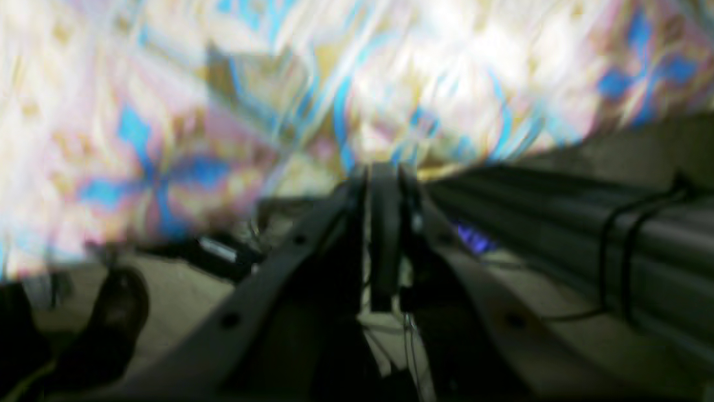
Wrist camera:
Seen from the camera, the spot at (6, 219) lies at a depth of 153 millimetres.
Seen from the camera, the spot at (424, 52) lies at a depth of 159 millimetres.
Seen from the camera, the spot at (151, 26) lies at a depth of 145 millimetres.
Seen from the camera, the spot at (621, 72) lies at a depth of 173 millimetres.
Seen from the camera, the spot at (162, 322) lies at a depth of 954 millimetres.
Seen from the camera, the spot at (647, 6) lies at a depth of 171 millimetres.
